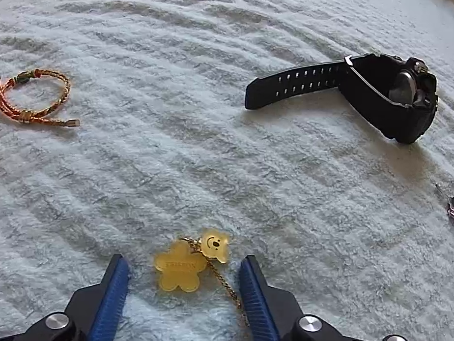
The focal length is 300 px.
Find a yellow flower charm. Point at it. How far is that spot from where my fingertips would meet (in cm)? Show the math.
Where the fingertips would meet: at (185, 279), depth: about 12.9 cm
Yellow flower charm: at (180, 265), depth: about 11.4 cm
Ahead = object depth - fingertip depth = 11.4 - 12.9 = -1.5 cm
Right of the fingertips: about -0.2 cm
Down from the fingertips: about -1.0 cm
Straight-line distance = sqrt(ahead^2 + right^2 + down^2) = sqrt((-1.5)^2 + (-0.2)^2 + (-1.0)^2) = 1.8 cm
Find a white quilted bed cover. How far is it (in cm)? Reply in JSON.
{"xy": [160, 16], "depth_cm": 22.7}
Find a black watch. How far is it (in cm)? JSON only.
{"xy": [390, 90], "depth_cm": 17.1}
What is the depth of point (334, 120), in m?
0.16
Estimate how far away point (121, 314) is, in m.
0.10
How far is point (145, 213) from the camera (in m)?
0.13
